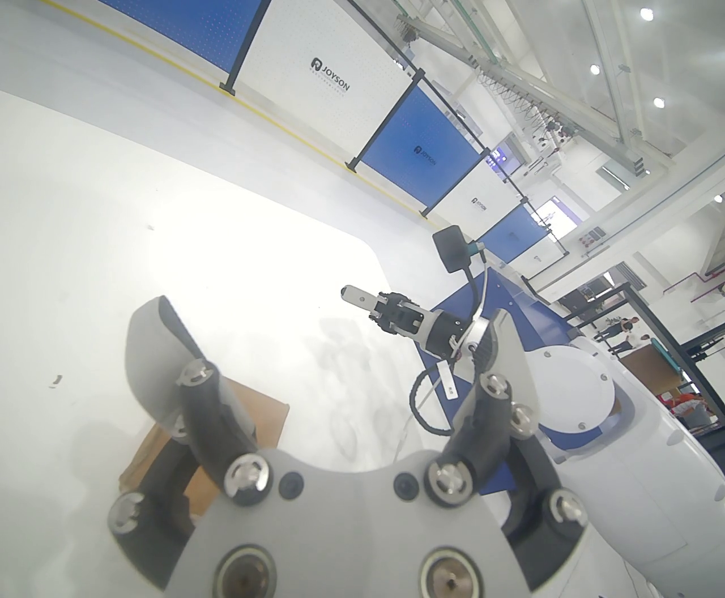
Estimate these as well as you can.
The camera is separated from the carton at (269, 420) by 0.29 m.
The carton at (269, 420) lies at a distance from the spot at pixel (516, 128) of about 6.93 m.
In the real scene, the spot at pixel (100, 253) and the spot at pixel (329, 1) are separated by 2.91 m, point to point.
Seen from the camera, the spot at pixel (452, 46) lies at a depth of 4.25 m.
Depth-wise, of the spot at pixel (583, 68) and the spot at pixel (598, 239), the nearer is the spot at pixel (583, 68).
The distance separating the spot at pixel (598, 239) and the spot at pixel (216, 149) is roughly 6.36 m.
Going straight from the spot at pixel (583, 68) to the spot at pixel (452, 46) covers 2.22 m.
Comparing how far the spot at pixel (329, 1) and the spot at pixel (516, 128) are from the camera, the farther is the spot at pixel (516, 128).
